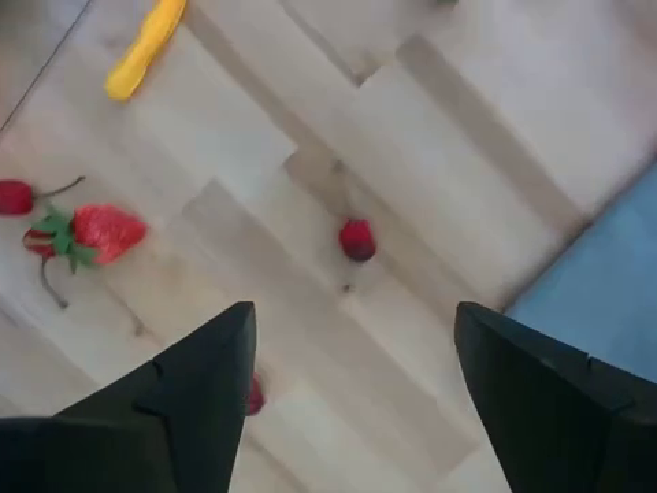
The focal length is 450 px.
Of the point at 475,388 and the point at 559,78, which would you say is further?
the point at 559,78

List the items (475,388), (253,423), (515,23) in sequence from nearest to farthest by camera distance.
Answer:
(475,388)
(515,23)
(253,423)

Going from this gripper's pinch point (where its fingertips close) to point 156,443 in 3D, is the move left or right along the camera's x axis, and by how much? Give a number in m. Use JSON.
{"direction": "left", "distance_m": 0.030}

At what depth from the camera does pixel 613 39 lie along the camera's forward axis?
233 millimetres

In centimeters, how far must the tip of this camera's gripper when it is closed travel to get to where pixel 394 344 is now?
15.2

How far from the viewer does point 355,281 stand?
0.25 m

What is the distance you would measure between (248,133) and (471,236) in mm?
133

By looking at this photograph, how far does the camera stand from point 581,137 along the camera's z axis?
23.9 centimetres

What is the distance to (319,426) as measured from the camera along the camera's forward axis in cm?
26.0

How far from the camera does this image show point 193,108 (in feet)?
0.77

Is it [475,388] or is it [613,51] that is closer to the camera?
[475,388]

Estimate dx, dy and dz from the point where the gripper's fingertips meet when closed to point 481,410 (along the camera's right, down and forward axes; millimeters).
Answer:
(23, 17, -15)

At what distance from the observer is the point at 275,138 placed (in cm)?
23.7

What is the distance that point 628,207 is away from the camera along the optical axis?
23.6 cm

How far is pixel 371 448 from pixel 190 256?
0.501ft

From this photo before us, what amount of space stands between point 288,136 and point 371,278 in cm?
9.0

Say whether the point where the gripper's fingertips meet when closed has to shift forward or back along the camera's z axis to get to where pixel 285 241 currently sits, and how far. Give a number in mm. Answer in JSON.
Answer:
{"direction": "forward", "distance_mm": 136}

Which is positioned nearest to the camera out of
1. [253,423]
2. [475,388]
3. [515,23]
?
[475,388]

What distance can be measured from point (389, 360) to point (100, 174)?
0.622 ft

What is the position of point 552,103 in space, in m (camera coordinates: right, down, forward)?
(0.119, -0.076, 0.237)

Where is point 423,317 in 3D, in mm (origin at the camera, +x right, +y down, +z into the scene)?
(53, 40, 252)

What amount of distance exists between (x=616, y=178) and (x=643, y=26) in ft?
0.26

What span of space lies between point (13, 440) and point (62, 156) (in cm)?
24.4

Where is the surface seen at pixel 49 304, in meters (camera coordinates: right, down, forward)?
(-0.157, 0.033, 0.248)

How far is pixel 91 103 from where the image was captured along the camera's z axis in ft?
0.77

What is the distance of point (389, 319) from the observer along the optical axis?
9.91 inches
